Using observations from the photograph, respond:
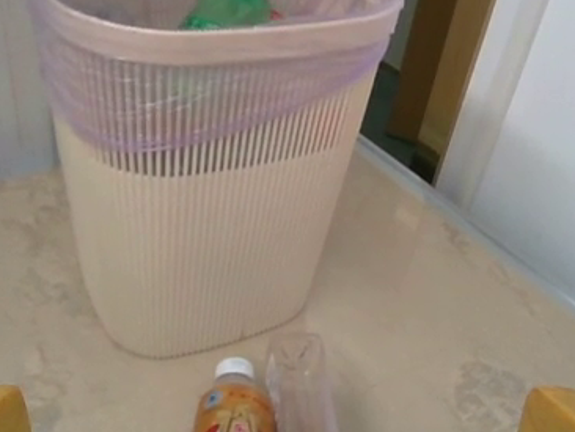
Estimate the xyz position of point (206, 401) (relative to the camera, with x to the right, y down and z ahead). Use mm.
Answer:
(-58, 132, 445)

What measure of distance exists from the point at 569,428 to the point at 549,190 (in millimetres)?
713

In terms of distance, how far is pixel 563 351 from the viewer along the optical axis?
597mm

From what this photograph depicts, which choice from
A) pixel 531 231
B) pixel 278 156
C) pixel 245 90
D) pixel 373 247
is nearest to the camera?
pixel 245 90

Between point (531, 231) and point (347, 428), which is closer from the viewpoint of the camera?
point (347, 428)

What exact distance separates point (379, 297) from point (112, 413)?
27.7 centimetres

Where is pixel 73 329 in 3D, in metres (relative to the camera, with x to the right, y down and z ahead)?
(-0.188, 0.099, 0.540)

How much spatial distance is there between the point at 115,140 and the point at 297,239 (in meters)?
0.17

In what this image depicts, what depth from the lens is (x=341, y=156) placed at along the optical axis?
18.25 inches

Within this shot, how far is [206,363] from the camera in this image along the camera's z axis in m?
0.53

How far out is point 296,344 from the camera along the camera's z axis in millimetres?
499

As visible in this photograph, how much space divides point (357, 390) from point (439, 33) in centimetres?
182.7

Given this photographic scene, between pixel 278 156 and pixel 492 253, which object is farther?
pixel 492 253

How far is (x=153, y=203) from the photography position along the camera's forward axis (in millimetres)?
407

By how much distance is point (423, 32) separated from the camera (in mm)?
2174

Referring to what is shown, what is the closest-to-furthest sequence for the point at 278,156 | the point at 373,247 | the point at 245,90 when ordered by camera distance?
the point at 245,90 < the point at 278,156 < the point at 373,247

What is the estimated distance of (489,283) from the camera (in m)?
0.66

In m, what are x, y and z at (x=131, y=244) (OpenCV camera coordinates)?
(-0.111, 0.020, 0.437)

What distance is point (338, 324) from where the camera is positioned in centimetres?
58.6

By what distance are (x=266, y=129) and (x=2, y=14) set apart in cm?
43.1

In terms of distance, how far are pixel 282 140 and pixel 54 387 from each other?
0.28 m

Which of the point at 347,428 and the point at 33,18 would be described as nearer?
the point at 33,18

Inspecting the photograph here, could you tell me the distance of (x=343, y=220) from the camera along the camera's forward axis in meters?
0.71
